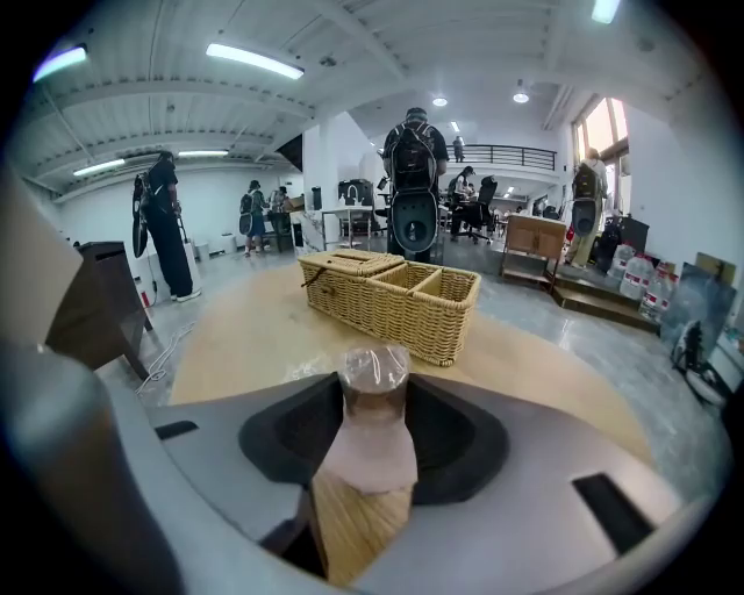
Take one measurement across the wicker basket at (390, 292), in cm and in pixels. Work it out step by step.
Physical size ≈ 14.7 cm
Edge pixels: (374, 336), (394, 255)
Size in the image = √((394 - 374)² + (336 - 255)²) = 83 px
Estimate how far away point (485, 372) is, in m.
0.20
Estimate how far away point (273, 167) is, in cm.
475.8
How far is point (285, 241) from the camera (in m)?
3.96
